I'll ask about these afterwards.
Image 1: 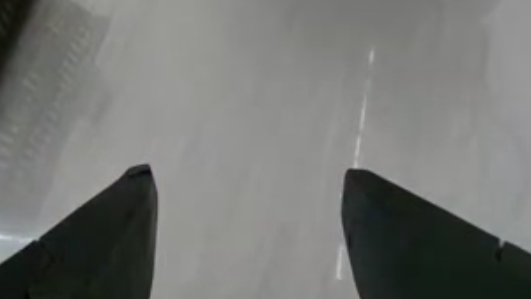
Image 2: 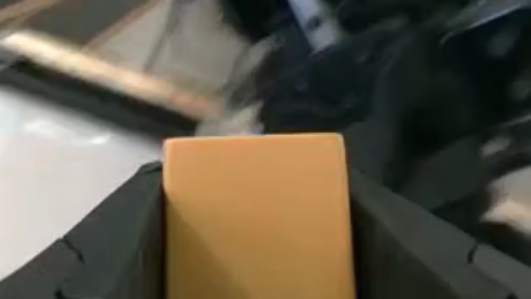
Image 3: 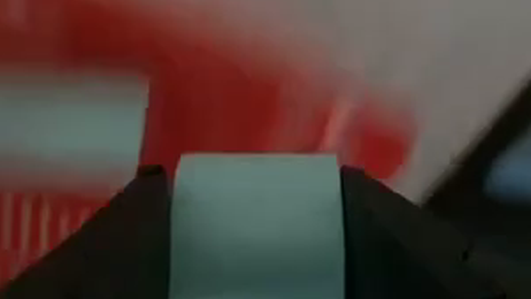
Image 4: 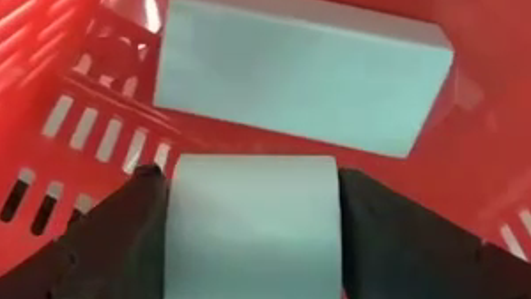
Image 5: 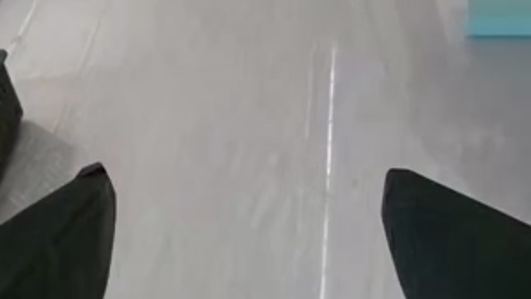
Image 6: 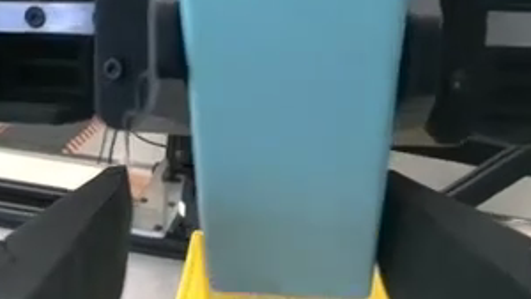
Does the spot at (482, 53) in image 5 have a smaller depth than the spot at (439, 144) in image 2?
No

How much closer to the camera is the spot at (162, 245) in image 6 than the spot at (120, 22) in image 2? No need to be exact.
286 cm

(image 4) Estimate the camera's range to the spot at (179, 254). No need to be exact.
10 cm

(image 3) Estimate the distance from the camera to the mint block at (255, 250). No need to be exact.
11 cm

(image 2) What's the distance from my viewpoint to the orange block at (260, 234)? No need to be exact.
9 cm

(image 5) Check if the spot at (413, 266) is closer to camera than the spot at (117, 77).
Yes

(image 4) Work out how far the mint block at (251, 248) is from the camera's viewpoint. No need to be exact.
10 cm

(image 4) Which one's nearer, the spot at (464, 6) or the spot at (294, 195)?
The spot at (294, 195)

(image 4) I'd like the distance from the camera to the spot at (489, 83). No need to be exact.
17 cm

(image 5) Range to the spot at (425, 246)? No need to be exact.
10 cm

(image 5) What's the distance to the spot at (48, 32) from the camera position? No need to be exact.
46 cm

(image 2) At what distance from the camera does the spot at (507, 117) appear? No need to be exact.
24 cm

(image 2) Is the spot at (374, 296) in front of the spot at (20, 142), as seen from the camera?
Yes

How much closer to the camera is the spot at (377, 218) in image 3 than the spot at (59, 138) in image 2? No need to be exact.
51 cm

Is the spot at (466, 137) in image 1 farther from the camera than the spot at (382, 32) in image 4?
Yes

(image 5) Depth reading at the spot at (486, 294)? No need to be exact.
8 cm

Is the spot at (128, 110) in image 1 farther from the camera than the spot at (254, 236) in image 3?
Yes

